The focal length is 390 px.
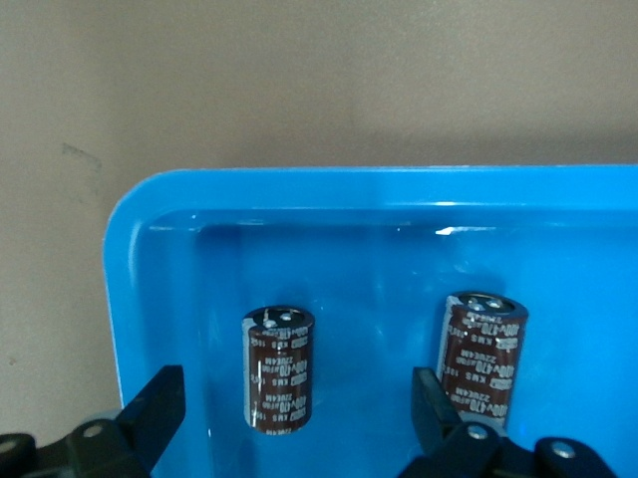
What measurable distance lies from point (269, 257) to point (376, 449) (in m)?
0.107

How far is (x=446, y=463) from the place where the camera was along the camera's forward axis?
8.6 centimetres

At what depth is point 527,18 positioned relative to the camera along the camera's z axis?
143 mm

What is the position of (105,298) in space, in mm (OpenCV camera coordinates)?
(-107, 27, 189)

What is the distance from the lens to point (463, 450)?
0.098 metres

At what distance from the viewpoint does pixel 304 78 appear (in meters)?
0.157

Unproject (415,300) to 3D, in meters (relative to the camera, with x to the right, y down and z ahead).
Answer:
(0.040, 0.025, 0.168)

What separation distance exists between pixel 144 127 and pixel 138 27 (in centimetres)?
4.1

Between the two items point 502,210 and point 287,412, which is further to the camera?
point 287,412

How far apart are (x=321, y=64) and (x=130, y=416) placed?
0.143 metres

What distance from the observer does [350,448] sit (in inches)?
7.39

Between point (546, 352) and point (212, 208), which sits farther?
point (546, 352)

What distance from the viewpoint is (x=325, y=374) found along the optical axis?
7.12 inches

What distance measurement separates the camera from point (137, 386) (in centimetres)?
16.0

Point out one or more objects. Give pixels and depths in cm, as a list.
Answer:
- electrolytic capacitor [278, 369]: 15.0 cm

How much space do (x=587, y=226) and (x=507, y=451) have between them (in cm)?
9.8

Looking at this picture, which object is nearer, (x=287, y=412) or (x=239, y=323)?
(x=287, y=412)

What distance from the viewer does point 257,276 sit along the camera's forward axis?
174mm
